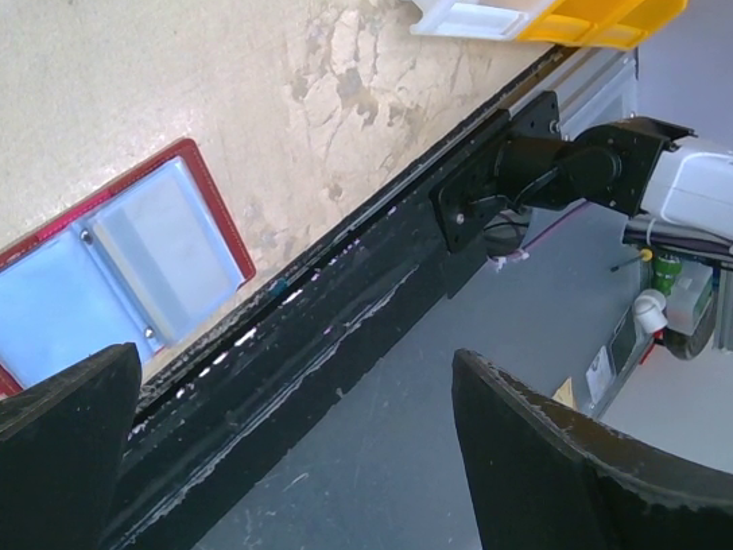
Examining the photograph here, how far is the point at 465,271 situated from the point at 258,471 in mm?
267

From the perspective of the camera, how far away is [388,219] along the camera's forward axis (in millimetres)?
471

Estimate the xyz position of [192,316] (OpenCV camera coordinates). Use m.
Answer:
(-0.108, 0.025, 0.351)

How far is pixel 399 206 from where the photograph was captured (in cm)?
47.5

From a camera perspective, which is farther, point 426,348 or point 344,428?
point 426,348

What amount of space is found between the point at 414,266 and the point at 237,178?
0.643ft

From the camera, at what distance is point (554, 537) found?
8.7 cm

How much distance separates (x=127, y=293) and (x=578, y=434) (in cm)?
28.4

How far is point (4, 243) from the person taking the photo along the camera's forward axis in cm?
27.2

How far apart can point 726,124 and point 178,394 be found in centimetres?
67.6

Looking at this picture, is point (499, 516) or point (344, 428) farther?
point (344, 428)

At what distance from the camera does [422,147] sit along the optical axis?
485mm

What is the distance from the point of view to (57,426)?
97mm

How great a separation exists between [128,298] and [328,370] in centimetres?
18.1

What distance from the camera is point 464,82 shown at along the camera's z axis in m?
0.502

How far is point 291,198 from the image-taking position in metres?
0.398

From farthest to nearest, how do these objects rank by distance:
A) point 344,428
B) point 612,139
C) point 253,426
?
1. point 344,428
2. point 612,139
3. point 253,426

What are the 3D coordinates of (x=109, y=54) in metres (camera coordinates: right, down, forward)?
(-0.132, -0.113, 0.285)

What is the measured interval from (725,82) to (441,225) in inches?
15.94

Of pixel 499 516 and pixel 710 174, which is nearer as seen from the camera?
pixel 499 516

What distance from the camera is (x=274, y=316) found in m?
0.411

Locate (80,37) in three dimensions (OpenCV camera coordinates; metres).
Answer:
(-0.142, -0.118, 0.273)

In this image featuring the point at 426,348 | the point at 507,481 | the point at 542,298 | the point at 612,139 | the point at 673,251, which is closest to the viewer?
the point at 507,481
